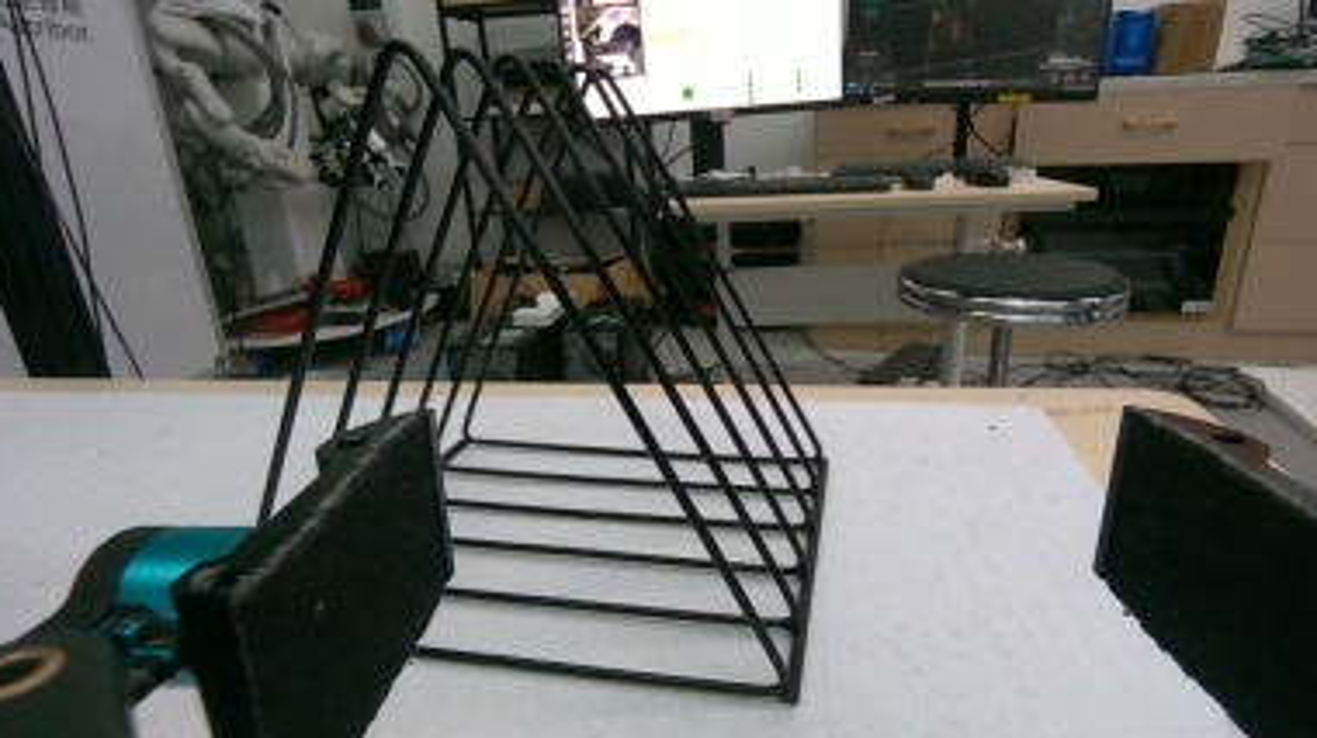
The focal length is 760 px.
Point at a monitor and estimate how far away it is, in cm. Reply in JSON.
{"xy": [934, 50], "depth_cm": 166.1}
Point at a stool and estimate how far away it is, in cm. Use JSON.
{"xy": [1006, 289], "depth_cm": 100.8}
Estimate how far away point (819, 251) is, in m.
2.50
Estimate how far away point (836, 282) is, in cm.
189.9
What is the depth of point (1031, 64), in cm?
161.2
